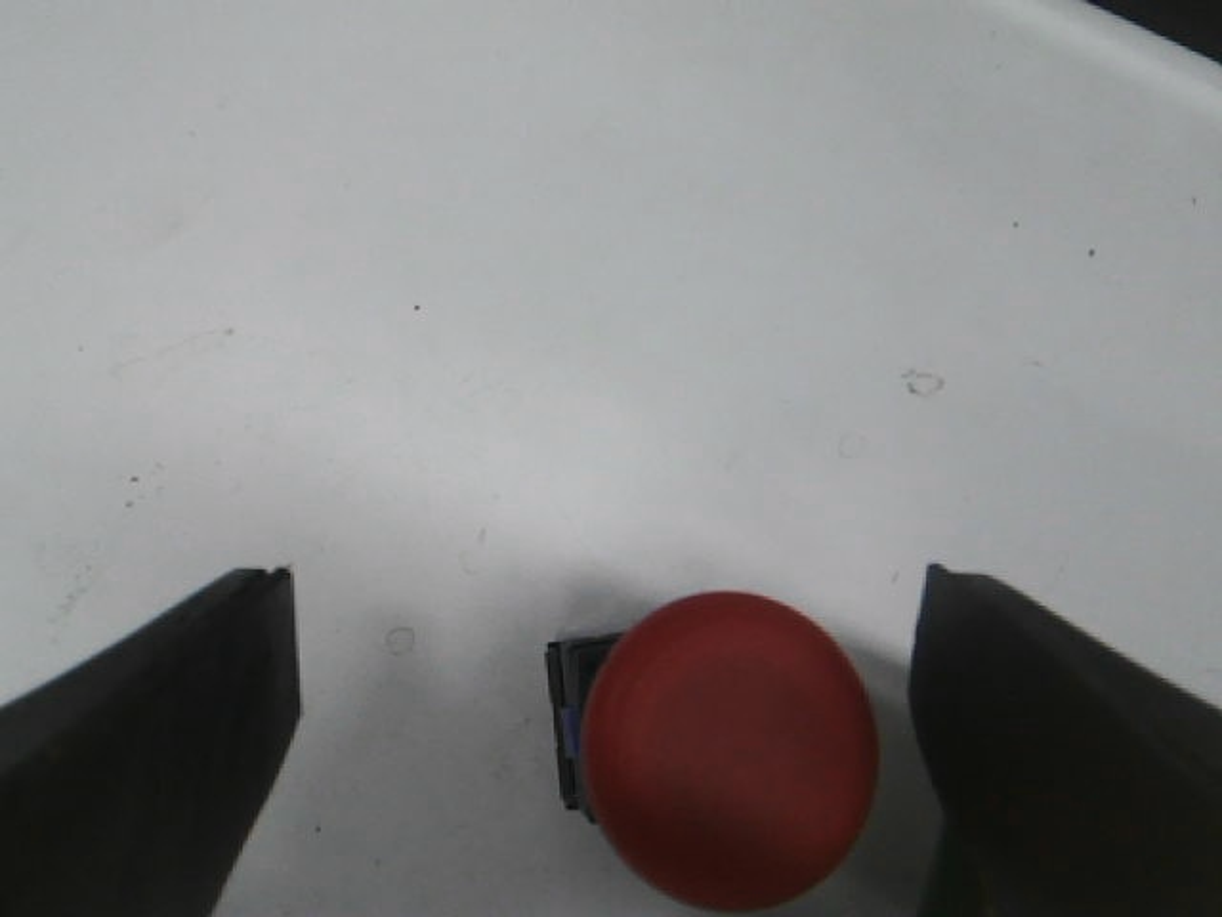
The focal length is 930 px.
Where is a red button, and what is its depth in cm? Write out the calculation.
Position in the image: (728, 726)
Opposite edges: (583, 750), (877, 750)
Size in the image = 877 - 583 = 294 px
True size ≈ 3.9 cm
Depth = focal length · true size / size in the image = 930 · 3.9 / 294 = 12.3 cm
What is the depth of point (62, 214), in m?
0.201
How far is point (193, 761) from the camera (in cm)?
8.3
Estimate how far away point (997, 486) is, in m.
0.213
